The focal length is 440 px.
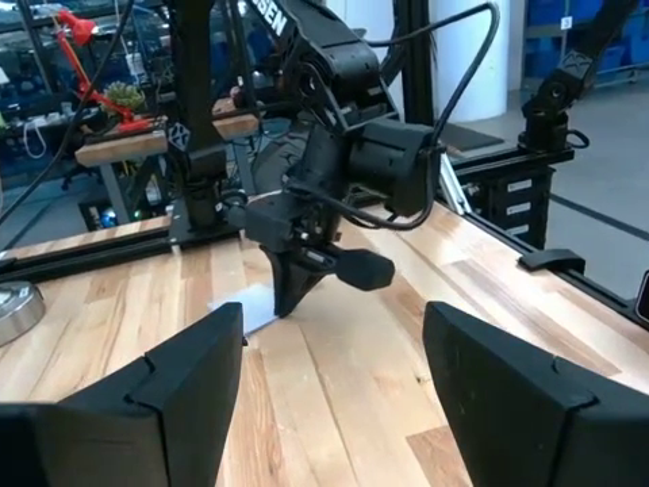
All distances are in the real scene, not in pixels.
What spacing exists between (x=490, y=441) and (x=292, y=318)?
402mm

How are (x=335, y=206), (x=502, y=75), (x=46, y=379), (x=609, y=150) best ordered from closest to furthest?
(x=335, y=206) < (x=46, y=379) < (x=609, y=150) < (x=502, y=75)

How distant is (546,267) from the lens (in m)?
0.497

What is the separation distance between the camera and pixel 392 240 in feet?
2.029

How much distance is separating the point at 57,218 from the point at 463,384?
162.93 inches

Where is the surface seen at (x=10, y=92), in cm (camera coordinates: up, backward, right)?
(127.8, -351.8, -266.1)

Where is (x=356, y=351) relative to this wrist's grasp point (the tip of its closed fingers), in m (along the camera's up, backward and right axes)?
(-0.080, -0.301, 0.026)

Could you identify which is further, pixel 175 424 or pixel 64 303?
pixel 64 303

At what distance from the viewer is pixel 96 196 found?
2516 millimetres

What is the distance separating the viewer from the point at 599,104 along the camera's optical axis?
4.978 m

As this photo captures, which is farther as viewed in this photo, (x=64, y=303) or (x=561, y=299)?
(x=64, y=303)

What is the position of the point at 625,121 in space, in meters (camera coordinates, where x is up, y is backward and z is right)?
(1.145, -4.263, 2.810)

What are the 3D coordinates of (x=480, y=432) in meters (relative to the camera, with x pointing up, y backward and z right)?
(-0.035, -0.081, 0.028)

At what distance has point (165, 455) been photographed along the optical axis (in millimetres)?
60

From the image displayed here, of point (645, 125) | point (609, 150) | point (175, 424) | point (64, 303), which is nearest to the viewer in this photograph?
point (175, 424)

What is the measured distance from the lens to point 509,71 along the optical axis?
4.917 metres

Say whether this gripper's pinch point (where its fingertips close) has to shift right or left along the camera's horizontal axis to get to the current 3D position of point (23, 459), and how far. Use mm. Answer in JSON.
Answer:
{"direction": "left", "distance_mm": 27}

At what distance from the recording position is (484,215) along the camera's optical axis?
0.802m

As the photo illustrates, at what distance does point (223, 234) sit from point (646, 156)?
12.347 ft

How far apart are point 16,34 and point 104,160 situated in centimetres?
249.9

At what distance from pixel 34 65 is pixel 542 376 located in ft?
14.593

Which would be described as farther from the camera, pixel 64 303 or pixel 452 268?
pixel 64 303

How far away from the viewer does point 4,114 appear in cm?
345.5

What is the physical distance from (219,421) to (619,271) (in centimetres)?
248.6

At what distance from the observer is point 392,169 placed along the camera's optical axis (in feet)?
1.190

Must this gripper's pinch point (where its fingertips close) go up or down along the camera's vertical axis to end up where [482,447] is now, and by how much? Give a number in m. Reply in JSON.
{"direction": "down", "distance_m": 0.017}

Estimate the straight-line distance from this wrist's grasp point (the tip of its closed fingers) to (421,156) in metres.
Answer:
0.273
